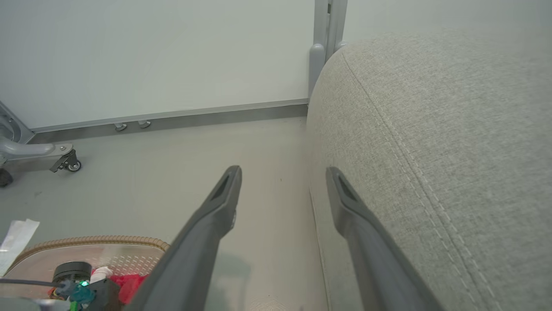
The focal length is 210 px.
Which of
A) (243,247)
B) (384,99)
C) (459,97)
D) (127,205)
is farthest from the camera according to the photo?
(127,205)

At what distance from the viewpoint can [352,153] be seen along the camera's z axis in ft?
0.620

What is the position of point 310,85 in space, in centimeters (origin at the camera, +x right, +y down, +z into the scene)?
(9.7, -19.7, 59.8)

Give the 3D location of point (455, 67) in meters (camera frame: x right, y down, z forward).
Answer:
(0.156, -0.076, 0.178)

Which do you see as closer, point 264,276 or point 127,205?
point 264,276

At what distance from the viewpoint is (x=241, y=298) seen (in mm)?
360

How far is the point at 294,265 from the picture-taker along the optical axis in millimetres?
392

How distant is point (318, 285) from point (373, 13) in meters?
0.591

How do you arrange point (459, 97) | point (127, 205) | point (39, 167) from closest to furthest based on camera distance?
point (459, 97) < point (127, 205) < point (39, 167)

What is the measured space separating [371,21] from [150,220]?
0.693m

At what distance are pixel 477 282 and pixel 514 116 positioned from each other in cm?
11.1

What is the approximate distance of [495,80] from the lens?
157mm

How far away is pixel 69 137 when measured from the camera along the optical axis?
693 millimetres

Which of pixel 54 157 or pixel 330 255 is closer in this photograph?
pixel 330 255

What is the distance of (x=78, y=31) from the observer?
46.0cm

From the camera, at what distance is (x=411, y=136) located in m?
0.153

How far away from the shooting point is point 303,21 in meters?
0.492

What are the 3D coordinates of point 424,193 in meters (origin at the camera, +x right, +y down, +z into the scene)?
(0.091, 0.023, 0.128)

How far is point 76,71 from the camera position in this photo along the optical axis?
1.723 feet

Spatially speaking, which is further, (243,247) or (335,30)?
(335,30)

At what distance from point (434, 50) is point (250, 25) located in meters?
0.410

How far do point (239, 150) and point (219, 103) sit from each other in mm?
157

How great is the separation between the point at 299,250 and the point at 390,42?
36.9 centimetres
